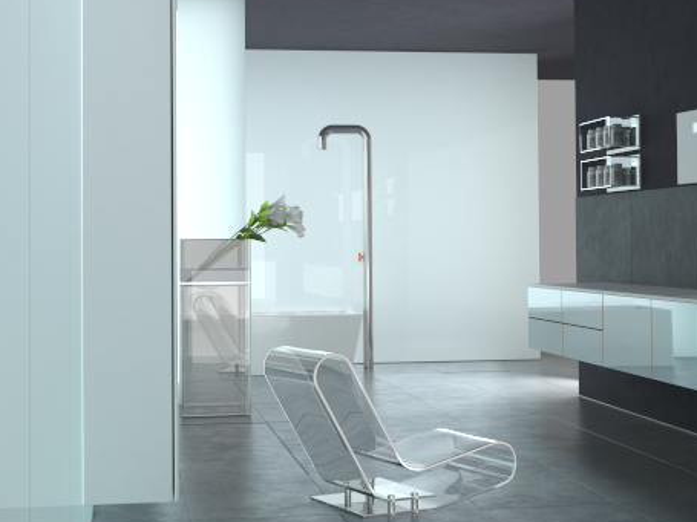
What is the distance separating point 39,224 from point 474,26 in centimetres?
1226

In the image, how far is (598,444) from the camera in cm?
972

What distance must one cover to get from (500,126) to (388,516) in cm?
1000

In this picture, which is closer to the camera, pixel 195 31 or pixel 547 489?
pixel 547 489

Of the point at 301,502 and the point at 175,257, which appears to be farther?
the point at 301,502

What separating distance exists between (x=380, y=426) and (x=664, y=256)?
427cm

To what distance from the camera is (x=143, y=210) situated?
18.8 feet

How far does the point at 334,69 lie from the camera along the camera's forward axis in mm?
16274

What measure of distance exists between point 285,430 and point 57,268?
23.3 ft

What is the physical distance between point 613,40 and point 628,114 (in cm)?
76

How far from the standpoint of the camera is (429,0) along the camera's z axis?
1305 cm

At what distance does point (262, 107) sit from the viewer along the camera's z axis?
16145mm

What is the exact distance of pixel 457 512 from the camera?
733cm

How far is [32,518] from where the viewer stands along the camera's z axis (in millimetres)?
2620

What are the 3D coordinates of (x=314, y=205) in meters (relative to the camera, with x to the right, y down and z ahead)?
(-0.40, -0.66, 16.26)

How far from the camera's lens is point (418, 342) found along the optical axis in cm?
1648

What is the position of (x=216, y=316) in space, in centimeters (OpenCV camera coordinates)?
(-111, 46, 1146)

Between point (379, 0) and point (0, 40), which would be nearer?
point (0, 40)

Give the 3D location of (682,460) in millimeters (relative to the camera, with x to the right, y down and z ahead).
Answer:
(2198, 1307, 9019)

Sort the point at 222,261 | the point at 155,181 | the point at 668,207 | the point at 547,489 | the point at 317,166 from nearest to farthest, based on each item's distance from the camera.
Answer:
1. the point at 155,181
2. the point at 547,489
3. the point at 668,207
4. the point at 222,261
5. the point at 317,166

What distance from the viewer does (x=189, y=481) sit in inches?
328

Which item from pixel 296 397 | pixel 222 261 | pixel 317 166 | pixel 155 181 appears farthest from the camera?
pixel 317 166

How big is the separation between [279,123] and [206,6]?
160 inches
